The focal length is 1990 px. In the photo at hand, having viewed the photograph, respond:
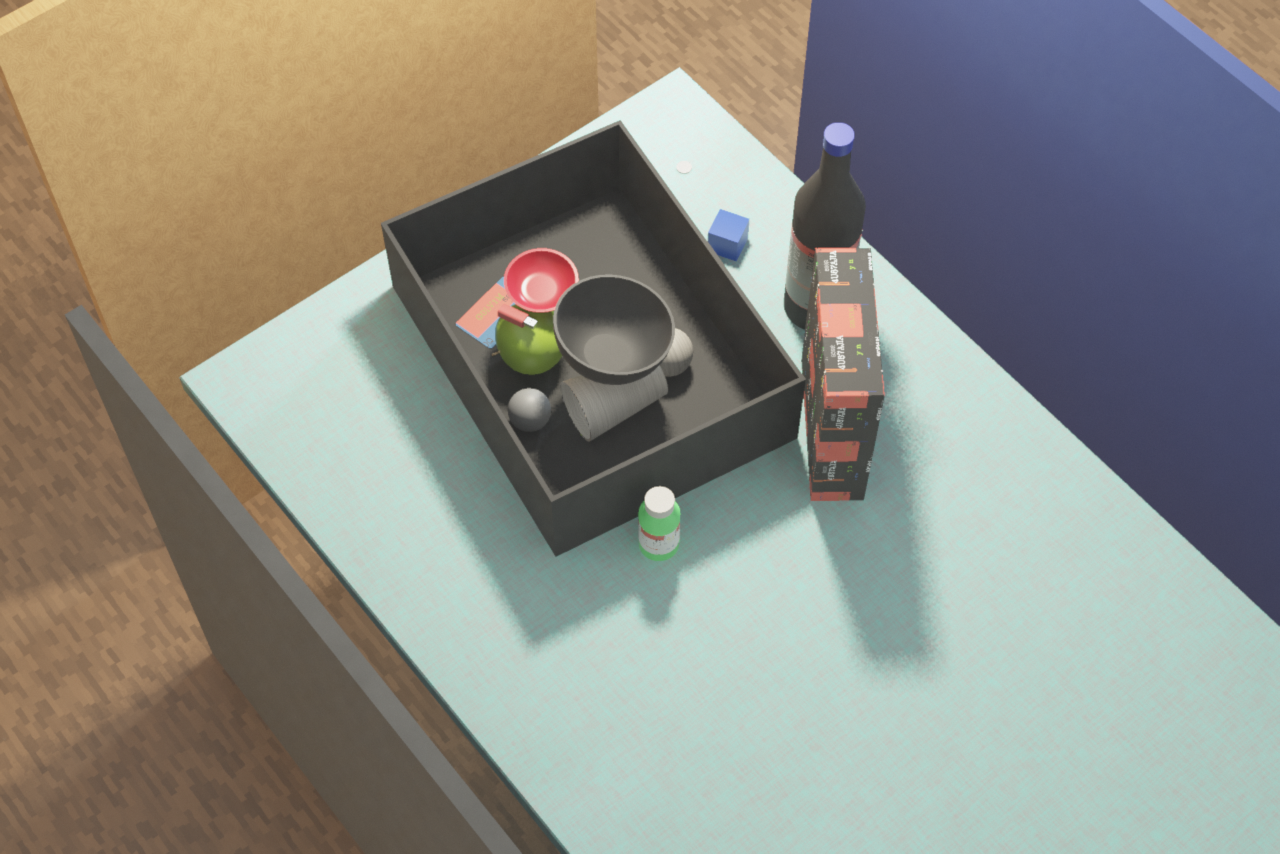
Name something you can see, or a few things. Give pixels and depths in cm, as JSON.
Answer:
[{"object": "block", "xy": [728, 234], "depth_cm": 226.9}, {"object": "bottle", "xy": [822, 218], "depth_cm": 207.7}]

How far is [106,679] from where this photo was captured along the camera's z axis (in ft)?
8.889

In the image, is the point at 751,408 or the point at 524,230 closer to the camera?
the point at 751,408

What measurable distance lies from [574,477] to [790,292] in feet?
1.056

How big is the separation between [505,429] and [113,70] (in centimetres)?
56.0

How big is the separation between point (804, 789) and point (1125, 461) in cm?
83.1

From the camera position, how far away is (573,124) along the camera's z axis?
2.728 m

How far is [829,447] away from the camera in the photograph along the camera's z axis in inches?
80.07

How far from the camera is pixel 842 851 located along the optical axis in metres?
1.929

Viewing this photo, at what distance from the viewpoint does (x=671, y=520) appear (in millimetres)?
2035

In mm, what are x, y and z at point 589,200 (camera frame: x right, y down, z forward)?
(-59, -266, 2334)

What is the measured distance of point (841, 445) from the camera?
6.663ft

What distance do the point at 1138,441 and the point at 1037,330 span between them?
192mm

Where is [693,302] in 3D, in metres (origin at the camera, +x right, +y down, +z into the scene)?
(0.061, -0.142, 2.262)

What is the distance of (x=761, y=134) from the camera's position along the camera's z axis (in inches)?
126.17

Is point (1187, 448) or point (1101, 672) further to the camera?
point (1187, 448)

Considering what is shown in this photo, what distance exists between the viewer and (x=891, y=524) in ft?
6.943

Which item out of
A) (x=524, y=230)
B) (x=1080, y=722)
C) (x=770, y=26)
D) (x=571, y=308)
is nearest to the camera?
(x=1080, y=722)
